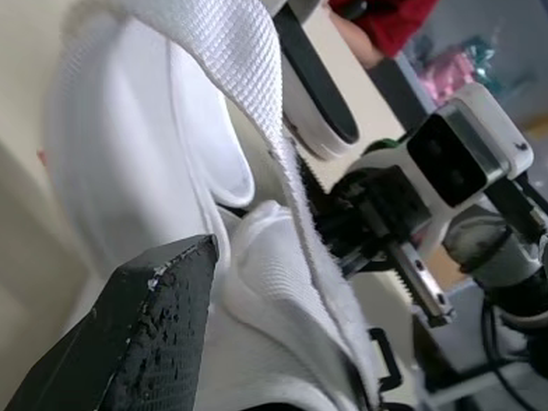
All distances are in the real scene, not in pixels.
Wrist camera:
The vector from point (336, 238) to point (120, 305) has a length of 21.1 cm.
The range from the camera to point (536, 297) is 39.5 cm.
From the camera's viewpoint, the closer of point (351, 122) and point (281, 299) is point (281, 299).
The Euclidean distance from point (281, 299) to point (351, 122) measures 34.8 cm.
